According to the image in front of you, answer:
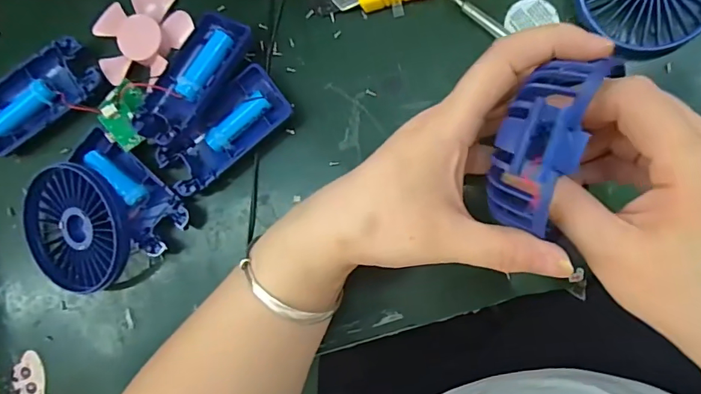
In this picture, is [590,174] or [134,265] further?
[134,265]

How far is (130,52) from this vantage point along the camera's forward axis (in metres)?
0.343

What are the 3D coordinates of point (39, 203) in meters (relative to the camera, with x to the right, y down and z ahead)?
(-0.215, 0.005, 0.350)

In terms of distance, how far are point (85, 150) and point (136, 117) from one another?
5.3 centimetres

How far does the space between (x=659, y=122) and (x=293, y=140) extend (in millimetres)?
220

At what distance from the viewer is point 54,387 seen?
34.7cm

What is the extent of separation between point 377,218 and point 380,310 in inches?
4.37

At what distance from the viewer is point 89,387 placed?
1.114ft

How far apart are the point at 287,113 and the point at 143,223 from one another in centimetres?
12.6

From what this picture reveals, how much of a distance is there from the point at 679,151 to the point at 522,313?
31.6 cm

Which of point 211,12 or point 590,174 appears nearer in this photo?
point 590,174

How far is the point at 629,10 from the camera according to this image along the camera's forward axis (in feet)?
0.912

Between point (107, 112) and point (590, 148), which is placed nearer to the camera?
point (590, 148)

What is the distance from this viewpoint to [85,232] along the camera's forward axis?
338 mm

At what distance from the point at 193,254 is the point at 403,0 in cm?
22.1

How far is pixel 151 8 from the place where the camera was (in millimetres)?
338

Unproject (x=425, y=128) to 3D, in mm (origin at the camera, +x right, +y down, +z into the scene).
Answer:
(35, -31, 219)

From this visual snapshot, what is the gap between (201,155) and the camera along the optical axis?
0.341 m

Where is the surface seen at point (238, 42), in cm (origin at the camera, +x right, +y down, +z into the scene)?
(-7.2, -10.0, 32.3)

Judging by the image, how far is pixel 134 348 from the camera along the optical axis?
34.1 cm

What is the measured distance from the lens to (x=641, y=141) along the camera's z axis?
18.2 cm

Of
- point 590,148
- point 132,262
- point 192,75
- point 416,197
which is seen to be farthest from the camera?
point 132,262

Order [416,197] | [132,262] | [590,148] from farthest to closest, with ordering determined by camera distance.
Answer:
[132,262] → [590,148] → [416,197]
